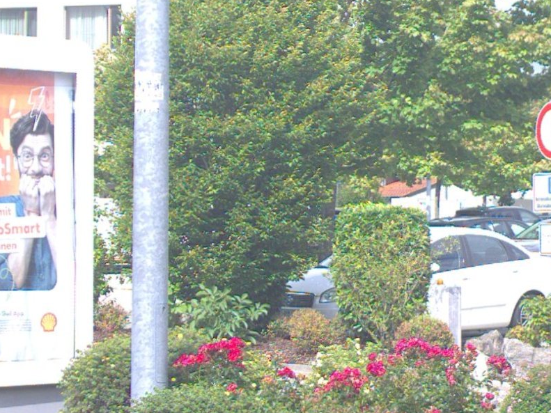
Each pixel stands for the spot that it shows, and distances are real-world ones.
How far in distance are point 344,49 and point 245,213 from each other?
219 centimetres

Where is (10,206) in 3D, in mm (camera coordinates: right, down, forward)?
(-1495, 1, 13523)

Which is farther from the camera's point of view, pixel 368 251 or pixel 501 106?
pixel 501 106

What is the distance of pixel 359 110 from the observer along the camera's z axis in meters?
26.8

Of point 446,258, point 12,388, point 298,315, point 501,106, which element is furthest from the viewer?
point 501,106

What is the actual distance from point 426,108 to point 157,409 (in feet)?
60.4

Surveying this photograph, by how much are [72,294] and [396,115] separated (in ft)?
55.5

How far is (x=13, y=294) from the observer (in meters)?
13.5

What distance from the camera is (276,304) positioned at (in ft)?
88.7

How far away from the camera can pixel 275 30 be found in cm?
2648

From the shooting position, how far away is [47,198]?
13.7 m

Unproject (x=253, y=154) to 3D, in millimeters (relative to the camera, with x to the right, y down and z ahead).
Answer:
(-243, -567, 26412)

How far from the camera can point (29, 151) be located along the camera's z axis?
13.7m

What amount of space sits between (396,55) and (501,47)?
4.49 feet

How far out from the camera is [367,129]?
89.7ft

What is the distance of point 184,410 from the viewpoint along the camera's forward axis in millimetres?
11602

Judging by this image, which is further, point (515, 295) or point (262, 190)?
point (515, 295)

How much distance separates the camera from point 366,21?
3177 centimetres

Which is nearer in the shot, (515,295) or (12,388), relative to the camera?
(12,388)

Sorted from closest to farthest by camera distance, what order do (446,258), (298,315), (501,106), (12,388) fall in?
(12,388) < (446,258) < (298,315) < (501,106)

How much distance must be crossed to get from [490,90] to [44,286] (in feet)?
63.2

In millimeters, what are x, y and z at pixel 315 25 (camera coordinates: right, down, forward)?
(444, -2014, 26818)

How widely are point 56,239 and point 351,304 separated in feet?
48.4
